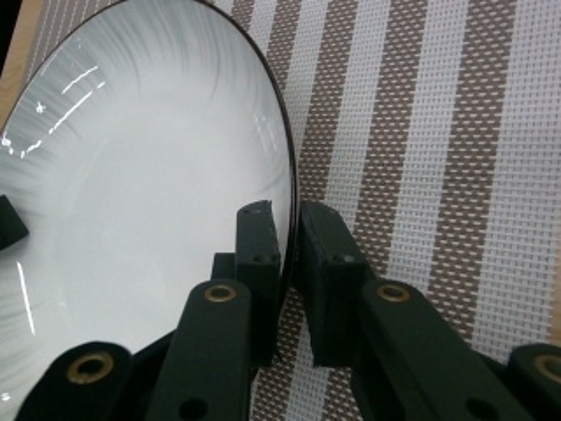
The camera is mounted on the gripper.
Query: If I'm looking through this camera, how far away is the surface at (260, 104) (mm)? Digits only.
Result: 120
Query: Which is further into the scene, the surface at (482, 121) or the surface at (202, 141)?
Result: surface at (202, 141)
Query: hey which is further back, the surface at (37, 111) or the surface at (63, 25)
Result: surface at (63, 25)
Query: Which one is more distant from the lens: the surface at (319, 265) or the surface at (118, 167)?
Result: surface at (118, 167)
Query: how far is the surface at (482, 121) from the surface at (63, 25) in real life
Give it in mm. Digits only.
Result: 254
